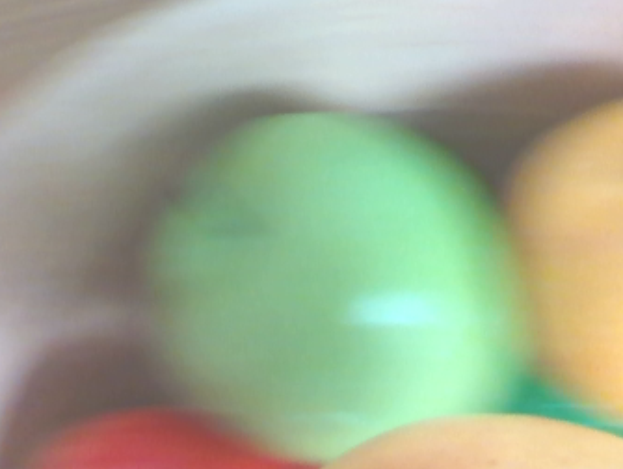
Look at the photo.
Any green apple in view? Yes
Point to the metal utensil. No metal utensil in view, so I can't say.
